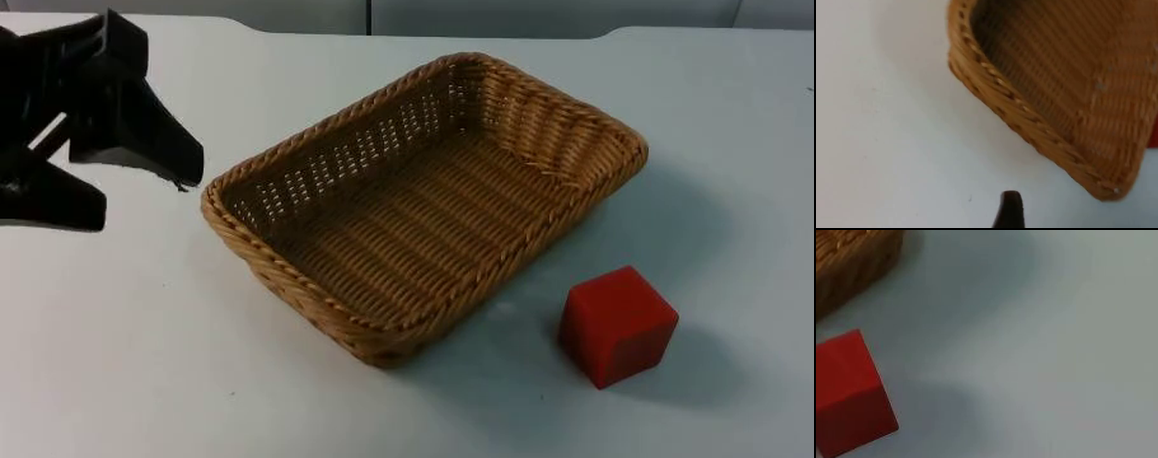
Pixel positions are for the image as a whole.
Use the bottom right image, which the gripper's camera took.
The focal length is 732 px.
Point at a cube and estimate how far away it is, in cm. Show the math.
Location: (841, 393)
Edges: (817, 343), (860, 445)
Size in the image = sqrt((860 - 817)^2 + (445 - 343)^2) = 111 px
True size ≈ 6.8 cm
Distance = focal length * true size / size in the image = 732 * 6.8 / 111 = 44.8 cm
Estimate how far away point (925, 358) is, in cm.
50.0
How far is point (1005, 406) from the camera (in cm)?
46.8
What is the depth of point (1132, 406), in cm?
46.0
